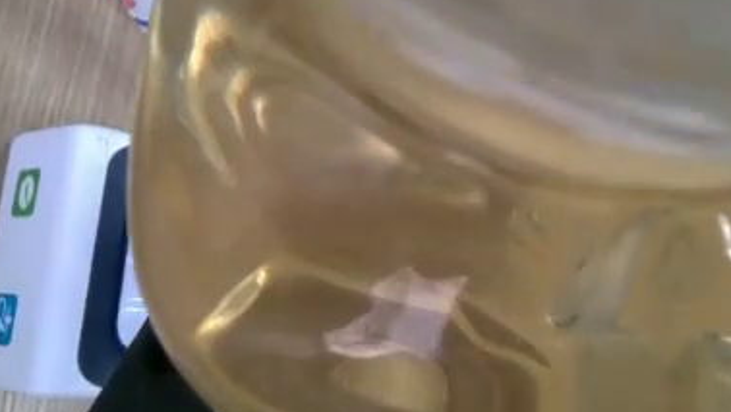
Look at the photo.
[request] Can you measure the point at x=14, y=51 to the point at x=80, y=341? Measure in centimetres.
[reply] ~12.8cm
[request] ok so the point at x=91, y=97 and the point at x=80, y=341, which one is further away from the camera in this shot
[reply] the point at x=91, y=97
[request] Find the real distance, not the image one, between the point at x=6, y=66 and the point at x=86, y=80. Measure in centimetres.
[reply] ~3.1cm
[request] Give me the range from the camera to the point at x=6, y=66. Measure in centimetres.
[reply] ~25.6cm
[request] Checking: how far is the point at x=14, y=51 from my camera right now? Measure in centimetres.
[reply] ~25.9cm
